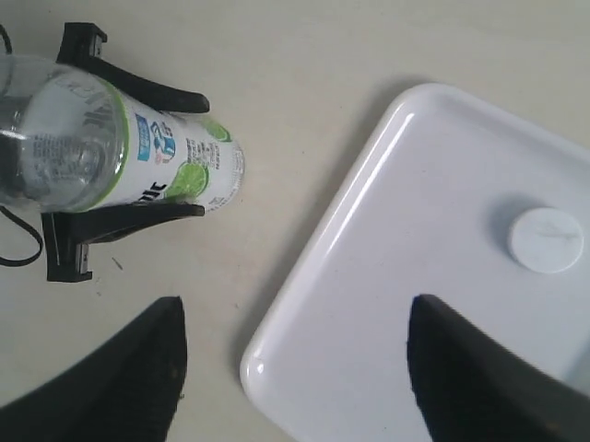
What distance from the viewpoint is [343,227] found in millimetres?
326

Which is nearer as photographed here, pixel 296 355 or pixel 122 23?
pixel 296 355

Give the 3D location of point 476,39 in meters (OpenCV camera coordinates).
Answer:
(0.121, -0.109, 0.305)

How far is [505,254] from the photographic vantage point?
0.957ft

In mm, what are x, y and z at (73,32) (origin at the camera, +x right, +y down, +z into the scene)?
(-131, -101, 272)

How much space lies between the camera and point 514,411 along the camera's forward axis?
6.8 cm

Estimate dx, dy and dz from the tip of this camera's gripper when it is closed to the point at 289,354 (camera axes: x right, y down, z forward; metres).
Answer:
(-0.005, 0.079, 0.217)

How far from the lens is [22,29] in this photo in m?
0.435

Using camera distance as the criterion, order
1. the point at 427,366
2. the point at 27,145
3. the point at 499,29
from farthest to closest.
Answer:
1. the point at 499,29
2. the point at 27,145
3. the point at 427,366

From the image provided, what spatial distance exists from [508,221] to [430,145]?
70 millimetres

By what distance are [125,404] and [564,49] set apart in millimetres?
316

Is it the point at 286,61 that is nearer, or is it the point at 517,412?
the point at 517,412

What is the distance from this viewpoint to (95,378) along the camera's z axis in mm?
79

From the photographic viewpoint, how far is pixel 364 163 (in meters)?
0.317

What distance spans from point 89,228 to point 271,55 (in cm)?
19.1

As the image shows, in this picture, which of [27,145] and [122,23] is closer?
[27,145]

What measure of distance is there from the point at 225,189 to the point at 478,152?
17.5 centimetres

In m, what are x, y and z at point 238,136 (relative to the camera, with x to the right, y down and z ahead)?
(-0.044, -0.053, 0.359)

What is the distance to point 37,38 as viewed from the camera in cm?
42.9

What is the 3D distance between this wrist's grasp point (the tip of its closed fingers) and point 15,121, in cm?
15.2

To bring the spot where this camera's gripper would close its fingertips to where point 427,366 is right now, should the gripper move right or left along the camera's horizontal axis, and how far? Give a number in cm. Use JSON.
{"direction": "right", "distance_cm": 2.9}

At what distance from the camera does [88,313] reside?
15.69 inches

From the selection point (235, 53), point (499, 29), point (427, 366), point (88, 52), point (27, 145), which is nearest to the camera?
point (427, 366)

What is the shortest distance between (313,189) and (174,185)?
4.14 inches

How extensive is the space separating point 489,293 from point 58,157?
0.853 feet

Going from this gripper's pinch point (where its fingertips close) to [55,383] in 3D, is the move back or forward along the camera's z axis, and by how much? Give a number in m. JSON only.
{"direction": "back", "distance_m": 0.043}

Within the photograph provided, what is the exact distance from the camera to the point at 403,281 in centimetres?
31.2
